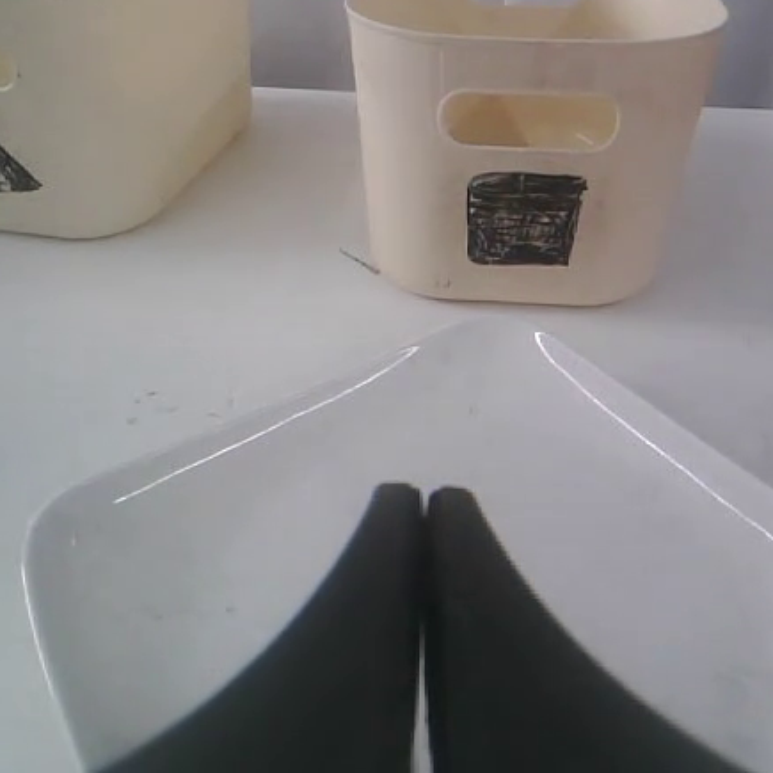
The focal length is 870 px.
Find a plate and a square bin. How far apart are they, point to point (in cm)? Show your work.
Plate: at (214, 526), depth ≈ 33.9 cm
Square bin: at (409, 187), depth ≈ 41.6 cm
Difference in the image plane ≈ 16.0 cm
Depth difference = 41.6 − 33.9 = 7.7 cm
Total distance = √(difference in the image plane² + depth difference²) = √(16.0² + 7.7²) = 17.8 cm
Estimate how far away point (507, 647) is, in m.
0.08
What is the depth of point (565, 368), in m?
0.41
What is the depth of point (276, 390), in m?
0.41
